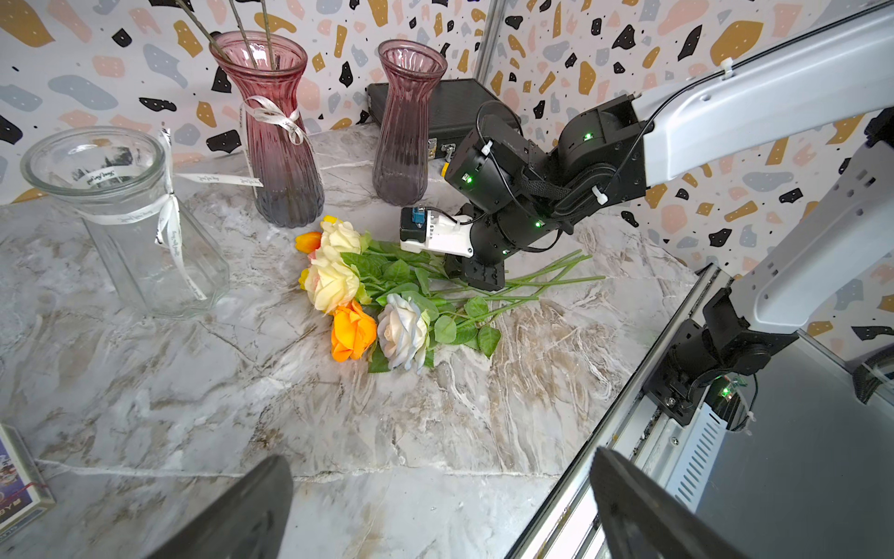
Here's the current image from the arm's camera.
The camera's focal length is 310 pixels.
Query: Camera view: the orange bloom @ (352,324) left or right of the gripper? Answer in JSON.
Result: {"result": "left"}
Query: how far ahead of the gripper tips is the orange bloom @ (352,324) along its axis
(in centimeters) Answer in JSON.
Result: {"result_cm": 25.9}
